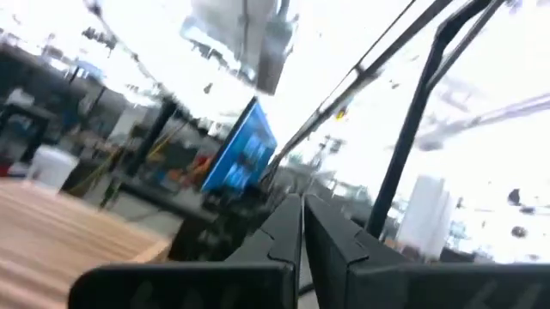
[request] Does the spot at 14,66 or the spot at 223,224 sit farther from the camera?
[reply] spot at 14,66
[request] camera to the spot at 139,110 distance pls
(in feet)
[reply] 12.7
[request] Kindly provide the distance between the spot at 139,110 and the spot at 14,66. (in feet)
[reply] 5.8
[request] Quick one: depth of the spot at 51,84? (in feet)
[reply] 12.2
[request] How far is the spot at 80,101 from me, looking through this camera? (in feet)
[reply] 12.4
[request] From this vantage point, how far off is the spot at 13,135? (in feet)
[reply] 12.3
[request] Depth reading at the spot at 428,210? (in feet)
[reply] 10.1
